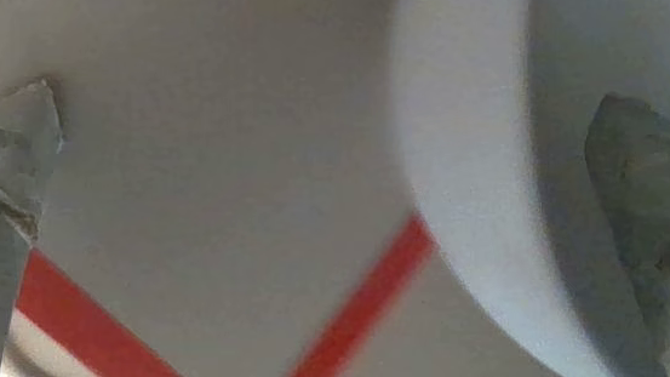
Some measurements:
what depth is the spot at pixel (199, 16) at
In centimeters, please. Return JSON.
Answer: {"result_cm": 13.5}
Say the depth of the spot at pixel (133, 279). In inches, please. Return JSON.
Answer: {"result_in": 5.2}
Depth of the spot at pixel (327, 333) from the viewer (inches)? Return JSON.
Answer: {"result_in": 6.2}
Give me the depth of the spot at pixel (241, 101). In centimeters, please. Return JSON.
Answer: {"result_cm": 13.9}
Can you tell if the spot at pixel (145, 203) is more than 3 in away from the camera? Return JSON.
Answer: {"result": true}
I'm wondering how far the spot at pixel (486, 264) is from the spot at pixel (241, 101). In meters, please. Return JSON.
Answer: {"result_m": 0.051}
